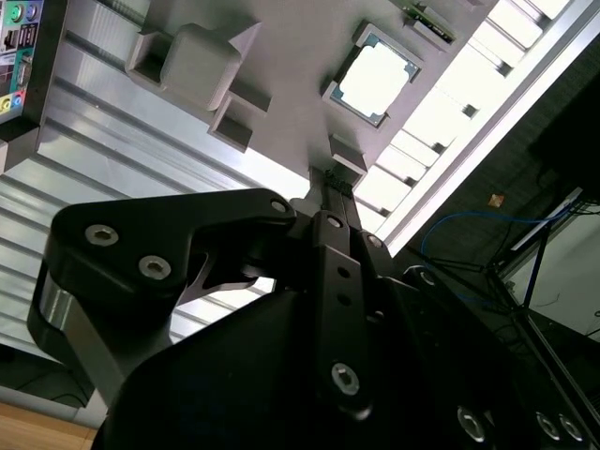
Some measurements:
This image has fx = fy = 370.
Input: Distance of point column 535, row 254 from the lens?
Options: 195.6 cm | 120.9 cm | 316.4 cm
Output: 120.9 cm
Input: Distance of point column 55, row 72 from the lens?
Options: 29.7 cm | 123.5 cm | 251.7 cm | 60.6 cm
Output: 29.7 cm
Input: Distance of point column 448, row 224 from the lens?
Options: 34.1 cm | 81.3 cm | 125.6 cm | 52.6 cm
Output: 125.6 cm
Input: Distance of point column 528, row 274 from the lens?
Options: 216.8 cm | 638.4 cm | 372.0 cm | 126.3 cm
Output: 126.3 cm
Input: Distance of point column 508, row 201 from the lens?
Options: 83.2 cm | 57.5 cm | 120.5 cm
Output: 120.5 cm
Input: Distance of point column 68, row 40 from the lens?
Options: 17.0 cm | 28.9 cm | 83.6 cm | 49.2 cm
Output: 28.9 cm
